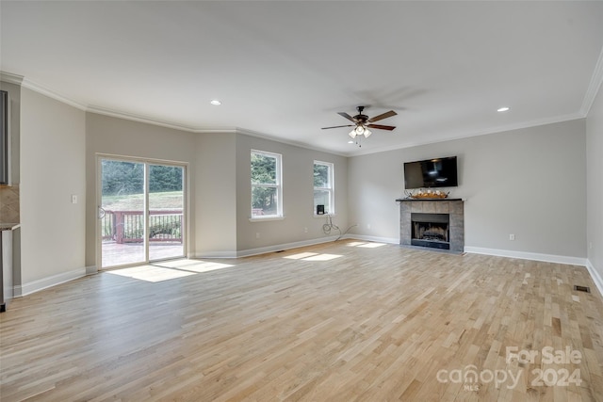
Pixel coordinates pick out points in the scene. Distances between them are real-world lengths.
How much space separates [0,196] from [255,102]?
3.39m

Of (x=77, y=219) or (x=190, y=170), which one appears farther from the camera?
(x=190, y=170)

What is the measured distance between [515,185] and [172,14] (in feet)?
21.0

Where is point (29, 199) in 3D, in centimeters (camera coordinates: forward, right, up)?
(332, -358, 2)

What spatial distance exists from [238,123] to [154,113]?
4.79 ft

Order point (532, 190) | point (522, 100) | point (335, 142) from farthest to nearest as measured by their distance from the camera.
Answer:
point (335, 142) → point (532, 190) → point (522, 100)

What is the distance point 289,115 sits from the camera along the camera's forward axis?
4.51 meters

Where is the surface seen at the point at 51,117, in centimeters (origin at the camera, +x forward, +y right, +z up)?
(361, -359, 120)

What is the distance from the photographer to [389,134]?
5.72m

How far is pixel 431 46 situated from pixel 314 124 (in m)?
2.73

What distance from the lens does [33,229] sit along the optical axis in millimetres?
3365

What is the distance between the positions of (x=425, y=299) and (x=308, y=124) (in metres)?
3.65

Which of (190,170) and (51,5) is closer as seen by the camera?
(51,5)

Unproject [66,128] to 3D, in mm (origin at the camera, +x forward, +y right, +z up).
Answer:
(3828, -3572, 1103)

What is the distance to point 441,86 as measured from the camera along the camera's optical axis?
133 inches

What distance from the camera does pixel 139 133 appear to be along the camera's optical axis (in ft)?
15.3

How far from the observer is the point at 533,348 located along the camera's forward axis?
202 cm

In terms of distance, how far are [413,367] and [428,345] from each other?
14.0 inches

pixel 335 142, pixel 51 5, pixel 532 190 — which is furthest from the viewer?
pixel 335 142

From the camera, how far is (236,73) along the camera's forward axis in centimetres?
305

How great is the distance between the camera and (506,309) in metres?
2.75

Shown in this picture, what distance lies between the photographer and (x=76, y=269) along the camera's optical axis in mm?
3949
